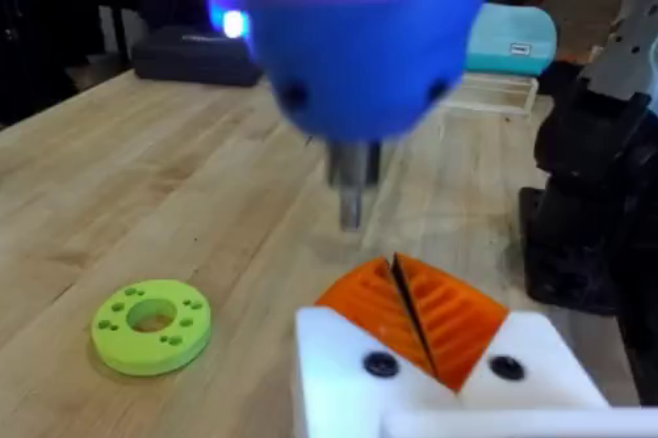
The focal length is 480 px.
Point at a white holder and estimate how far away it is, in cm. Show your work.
Pixel: (490, 92)
Opposite edges: (489, 110), (493, 75)
Apparent span = √((493 − 489)² + (110 − 75)²) = 35 px
Physical span ≈ 5.5 cm
Depth = focal length × physical span / apparent span = 480 × 5.5 / 35 = 75.4 cm
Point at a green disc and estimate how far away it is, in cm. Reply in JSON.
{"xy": [153, 323], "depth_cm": 37.8}
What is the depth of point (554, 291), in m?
0.41
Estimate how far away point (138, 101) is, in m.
0.80
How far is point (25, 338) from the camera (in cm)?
37.1
